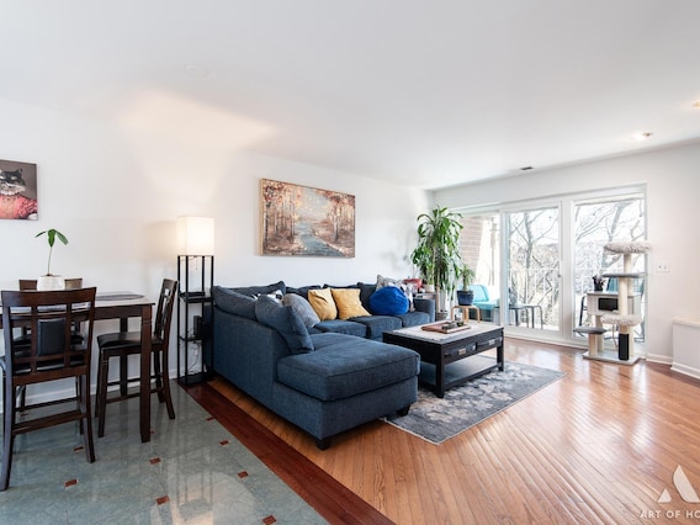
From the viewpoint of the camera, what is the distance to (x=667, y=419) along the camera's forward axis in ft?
9.04

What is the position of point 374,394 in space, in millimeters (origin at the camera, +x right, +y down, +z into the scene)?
(161, 907, 2423)

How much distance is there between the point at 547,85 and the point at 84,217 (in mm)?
3986

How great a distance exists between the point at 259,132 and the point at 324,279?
2.16 metres

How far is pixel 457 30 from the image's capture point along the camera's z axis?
6.72 feet

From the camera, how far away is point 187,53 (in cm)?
219

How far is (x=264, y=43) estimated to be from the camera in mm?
2120

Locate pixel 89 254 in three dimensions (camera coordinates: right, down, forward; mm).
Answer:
(-2341, -71, 3067)

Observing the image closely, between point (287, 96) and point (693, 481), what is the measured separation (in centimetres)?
353

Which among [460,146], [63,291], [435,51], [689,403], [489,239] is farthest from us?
[489,239]

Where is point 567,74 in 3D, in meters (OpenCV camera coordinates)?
(1.54, -1.33, 2.57)

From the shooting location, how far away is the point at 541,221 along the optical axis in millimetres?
5482

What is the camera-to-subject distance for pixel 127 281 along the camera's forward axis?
327 centimetres

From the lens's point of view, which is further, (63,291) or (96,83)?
(96,83)

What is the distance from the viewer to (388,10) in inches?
73.8

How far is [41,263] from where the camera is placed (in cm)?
286

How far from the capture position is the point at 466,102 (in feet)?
9.81

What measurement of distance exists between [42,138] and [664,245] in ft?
21.4

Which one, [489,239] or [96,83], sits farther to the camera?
[489,239]

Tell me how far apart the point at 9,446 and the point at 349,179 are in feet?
14.7

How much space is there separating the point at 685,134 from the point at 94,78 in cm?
555

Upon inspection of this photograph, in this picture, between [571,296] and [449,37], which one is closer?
[449,37]

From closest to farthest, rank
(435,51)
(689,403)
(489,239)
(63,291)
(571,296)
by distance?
1. (63,291)
2. (435,51)
3. (689,403)
4. (571,296)
5. (489,239)
